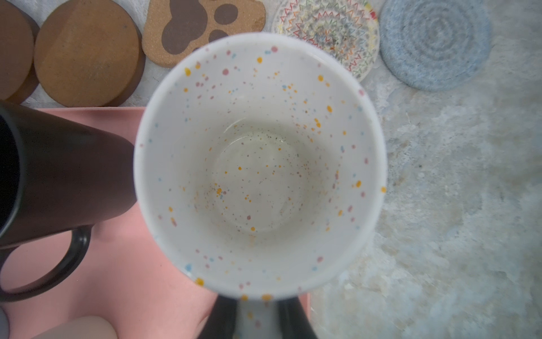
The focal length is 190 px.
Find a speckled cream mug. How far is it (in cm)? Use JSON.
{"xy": [260, 168], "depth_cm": 14.1}
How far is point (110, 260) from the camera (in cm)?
18.8
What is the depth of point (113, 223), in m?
0.189
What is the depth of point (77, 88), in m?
0.189
